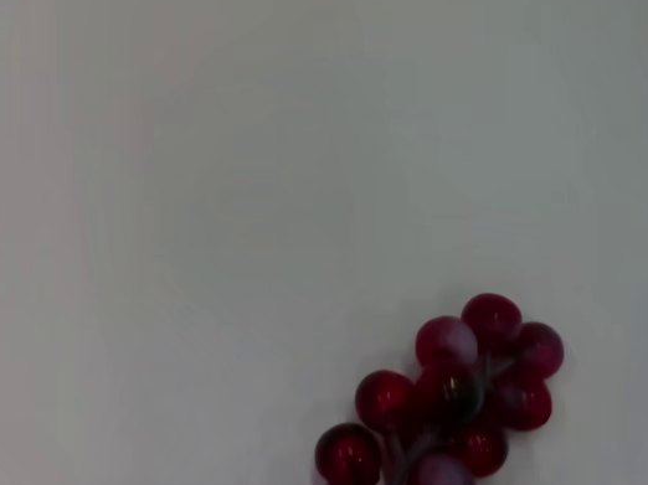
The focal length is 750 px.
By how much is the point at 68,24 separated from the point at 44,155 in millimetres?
68

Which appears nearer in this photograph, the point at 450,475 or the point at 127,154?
the point at 450,475

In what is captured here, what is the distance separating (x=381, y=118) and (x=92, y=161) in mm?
114

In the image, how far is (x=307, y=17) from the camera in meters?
0.33

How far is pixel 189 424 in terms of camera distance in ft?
0.80

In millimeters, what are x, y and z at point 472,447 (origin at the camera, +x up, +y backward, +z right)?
(-59, -216, 42)

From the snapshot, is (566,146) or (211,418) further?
(566,146)

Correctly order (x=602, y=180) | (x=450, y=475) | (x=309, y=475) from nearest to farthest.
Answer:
(x=450, y=475), (x=309, y=475), (x=602, y=180)

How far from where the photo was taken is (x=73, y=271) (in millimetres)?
270

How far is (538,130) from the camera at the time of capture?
30.1 centimetres

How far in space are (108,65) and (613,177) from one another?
0.21 metres

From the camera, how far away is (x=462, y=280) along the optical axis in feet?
0.88

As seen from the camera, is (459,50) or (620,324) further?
(459,50)

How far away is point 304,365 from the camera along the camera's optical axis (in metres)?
0.25

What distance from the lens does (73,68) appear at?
1.033 feet

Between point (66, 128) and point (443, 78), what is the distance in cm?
15.3

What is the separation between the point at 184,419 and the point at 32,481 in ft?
0.16

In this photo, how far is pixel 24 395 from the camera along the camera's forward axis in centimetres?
24.8

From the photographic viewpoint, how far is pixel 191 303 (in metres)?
0.26

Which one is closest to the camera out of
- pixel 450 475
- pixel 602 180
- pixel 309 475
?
pixel 450 475

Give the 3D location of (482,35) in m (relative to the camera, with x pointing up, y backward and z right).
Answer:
(0.087, -0.325, 0.066)

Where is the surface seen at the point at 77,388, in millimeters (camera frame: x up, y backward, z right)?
(-49, -249, -82)
